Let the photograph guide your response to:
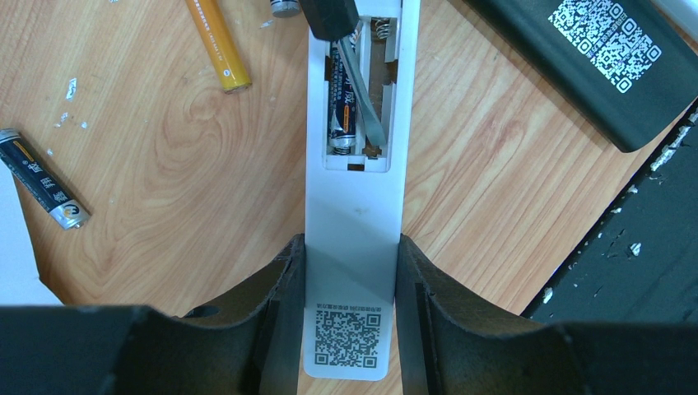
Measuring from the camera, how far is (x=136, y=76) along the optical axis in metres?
0.133

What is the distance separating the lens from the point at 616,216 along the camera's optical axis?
0.507 feet

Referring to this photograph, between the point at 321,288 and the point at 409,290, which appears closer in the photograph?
the point at 409,290

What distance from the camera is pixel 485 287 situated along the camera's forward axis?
0.161 meters

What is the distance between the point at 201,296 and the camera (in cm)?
15.6

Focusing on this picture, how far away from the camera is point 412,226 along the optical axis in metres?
0.153

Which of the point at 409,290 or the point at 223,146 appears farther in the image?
the point at 223,146

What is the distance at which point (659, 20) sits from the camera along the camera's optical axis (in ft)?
0.407

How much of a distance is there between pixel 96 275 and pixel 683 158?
255 millimetres

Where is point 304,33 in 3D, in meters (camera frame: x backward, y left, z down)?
(-0.132, 0.019, -0.063)

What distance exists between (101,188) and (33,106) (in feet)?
0.125

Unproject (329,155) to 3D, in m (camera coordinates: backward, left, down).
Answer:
(-0.123, 0.009, -0.016)

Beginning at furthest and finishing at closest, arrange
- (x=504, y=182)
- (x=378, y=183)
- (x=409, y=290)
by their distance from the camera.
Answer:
(x=504, y=182) > (x=378, y=183) > (x=409, y=290)

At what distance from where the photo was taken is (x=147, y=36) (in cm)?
13.0

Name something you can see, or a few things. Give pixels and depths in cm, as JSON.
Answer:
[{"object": "white remote", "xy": [355, 206], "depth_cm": 12.6}]

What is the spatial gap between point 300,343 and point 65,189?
0.380 ft

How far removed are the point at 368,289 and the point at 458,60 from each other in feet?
0.308

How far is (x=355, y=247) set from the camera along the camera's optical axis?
0.423 ft
